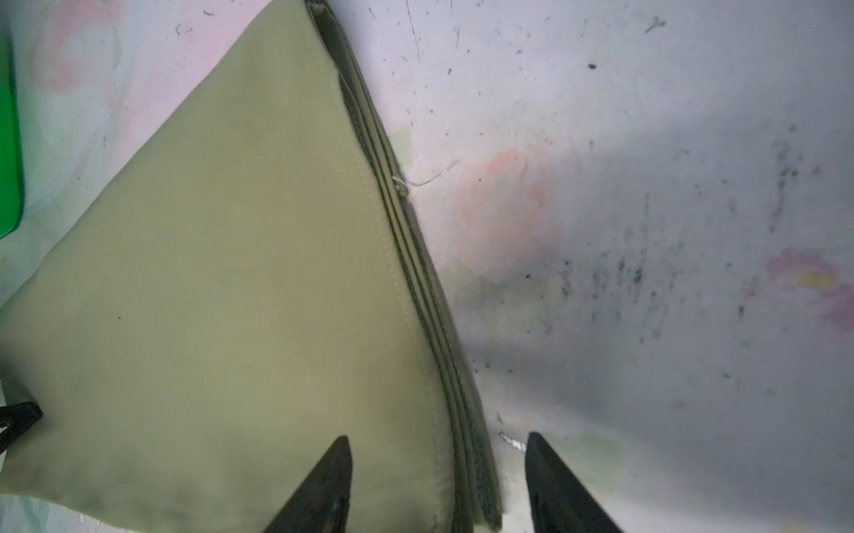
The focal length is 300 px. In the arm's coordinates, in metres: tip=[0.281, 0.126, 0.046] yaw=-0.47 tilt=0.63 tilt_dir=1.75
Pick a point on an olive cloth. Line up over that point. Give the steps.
Olive cloth: at (227, 326)
Where the gripper would land: (462, 411)
Offset right in the image ≈ -0.129 m
Offset up in the image ≈ 0.028 m
Image right, in the arm's axes = (cos(yaw), sin(yaw)) = (cos(-0.47), sin(-0.47)) = (0.892, -0.453)
Image up, in the arm's axes = (-sin(yaw), cos(yaw)) = (0.453, 0.892)
Move = offset right · image right + offset up · image up = -0.129 · (0.892, -0.453) + 0.028 · (0.453, 0.892) = (-0.102, 0.083) m
Goal = tip + move = (0.281, 0.126) + (-0.102, 0.083) = (0.179, 0.209) m
Length of the move = √((-0.102)² + 0.083²) = 0.132 m
Lined up to begin with (within 0.02 m)? 0.132 ≥ 0.02, so no
